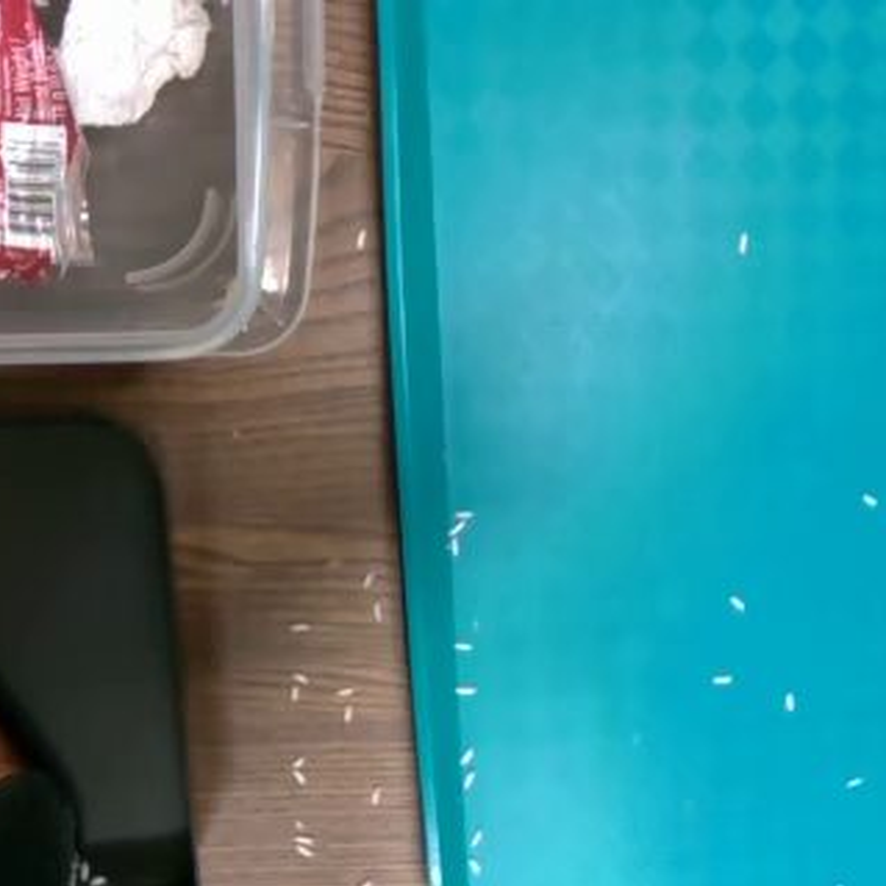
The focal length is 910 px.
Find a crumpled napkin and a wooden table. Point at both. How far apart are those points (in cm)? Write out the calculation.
Crumpled napkin: pixel (140, 51), depth ≈ 25.1 cm
Wooden table: pixel (306, 692), depth ≈ 31.9 cm
Gap across the image ≈ 19.6 cm
Depth gap = 31.9 − 25.1 = 6.8 cm
Total distance = √(gap across the image² + depth gap²) = √(19.6² + 6.8²) = 20.7 cm
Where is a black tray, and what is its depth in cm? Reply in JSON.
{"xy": [87, 612], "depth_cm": 29.9}
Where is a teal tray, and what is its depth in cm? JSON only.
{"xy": [806, 418], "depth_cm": 32.6}
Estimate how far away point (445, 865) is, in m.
0.334
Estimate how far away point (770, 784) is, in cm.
35.5
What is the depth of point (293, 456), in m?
0.302
